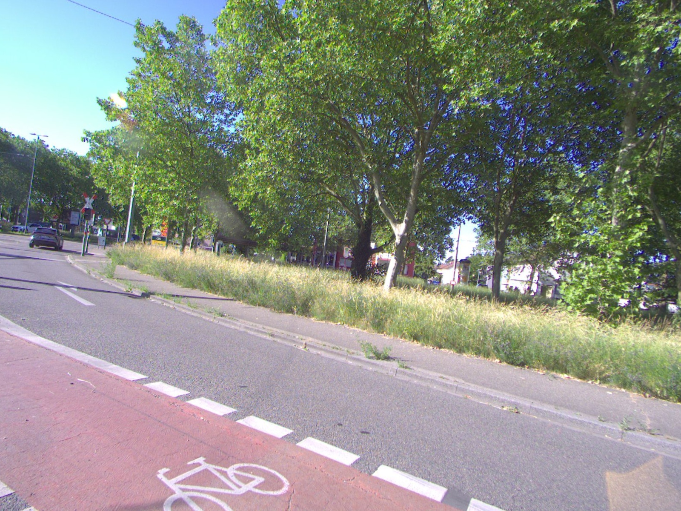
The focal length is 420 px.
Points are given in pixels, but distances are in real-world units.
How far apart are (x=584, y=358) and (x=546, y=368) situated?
633mm

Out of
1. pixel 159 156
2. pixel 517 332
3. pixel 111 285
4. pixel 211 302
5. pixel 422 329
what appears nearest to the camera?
pixel 517 332

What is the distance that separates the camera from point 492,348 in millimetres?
8356

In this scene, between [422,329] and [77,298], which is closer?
[422,329]

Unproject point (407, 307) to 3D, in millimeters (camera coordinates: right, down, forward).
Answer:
(1740, 1312, 11032)

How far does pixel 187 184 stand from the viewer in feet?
85.9

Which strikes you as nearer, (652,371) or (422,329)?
(652,371)

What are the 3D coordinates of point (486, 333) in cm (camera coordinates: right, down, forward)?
(308, 160, 906)

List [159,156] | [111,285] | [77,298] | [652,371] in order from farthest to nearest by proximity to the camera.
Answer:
[159,156], [111,285], [77,298], [652,371]

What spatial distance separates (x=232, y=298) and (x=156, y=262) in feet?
25.0

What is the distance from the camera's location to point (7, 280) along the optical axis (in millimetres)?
11695

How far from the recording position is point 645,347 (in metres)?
8.58

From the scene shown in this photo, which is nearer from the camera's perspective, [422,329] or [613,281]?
[422,329]

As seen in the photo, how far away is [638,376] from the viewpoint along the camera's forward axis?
7.03 meters

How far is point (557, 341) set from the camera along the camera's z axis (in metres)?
8.27

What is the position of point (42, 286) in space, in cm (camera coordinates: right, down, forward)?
(-846, 85, 1144)

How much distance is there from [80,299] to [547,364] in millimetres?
10559

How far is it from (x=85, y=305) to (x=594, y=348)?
10669mm

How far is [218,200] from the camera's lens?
2460cm

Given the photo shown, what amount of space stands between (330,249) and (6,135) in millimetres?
56632

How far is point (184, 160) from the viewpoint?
80.0 feet

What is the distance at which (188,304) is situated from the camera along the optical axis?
11.0 meters

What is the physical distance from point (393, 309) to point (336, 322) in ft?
5.24
